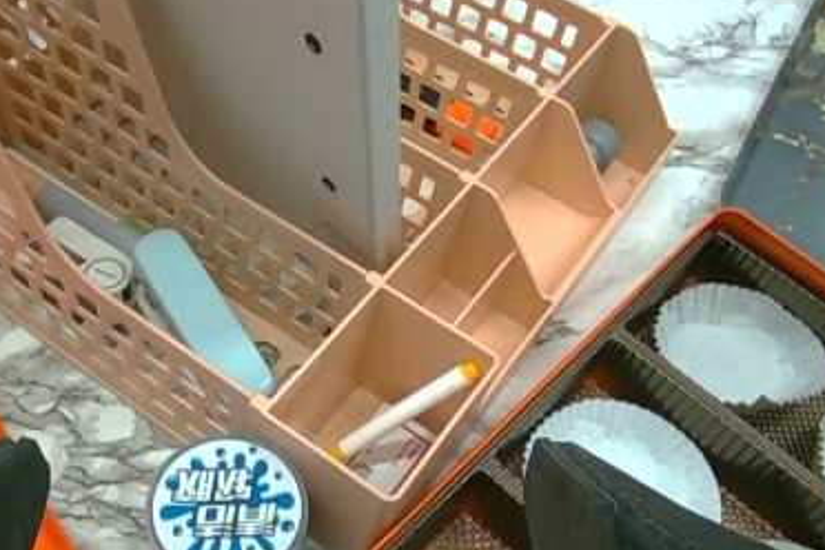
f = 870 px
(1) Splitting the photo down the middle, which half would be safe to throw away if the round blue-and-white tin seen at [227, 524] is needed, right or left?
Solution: right
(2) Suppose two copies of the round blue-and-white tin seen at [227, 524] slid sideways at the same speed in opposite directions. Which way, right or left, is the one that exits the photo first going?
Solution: left
